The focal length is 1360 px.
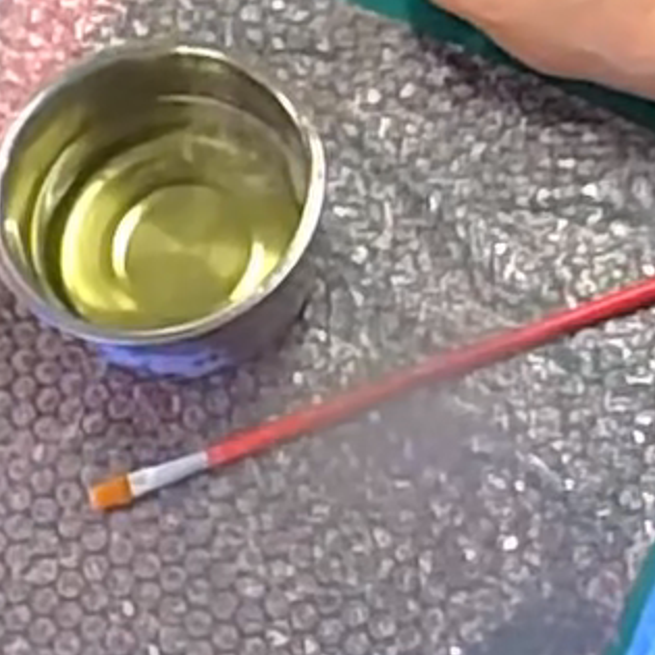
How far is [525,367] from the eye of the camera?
53.7 cm

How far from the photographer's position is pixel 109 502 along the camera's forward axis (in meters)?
0.530

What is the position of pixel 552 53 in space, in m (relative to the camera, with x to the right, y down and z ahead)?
(0.090, -0.109, 0.545)

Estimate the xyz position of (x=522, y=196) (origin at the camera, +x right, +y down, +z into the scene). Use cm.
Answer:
(8.1, -5.4, 56.2)

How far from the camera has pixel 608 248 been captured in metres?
0.550

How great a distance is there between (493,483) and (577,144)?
0.150 meters

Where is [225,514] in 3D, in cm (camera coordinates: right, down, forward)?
(-3.9, 7.3, 52.8)

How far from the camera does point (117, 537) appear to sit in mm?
525

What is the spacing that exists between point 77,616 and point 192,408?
91mm

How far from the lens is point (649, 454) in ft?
1.700

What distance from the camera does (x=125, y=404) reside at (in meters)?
0.546

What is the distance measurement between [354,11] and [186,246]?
0.437 ft

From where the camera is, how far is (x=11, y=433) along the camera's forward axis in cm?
54.5

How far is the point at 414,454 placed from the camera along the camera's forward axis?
529 millimetres

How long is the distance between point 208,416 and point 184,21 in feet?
0.578

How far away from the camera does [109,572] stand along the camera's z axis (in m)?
0.521

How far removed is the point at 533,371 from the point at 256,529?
4.91 inches

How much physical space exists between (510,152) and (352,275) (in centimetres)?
8.5
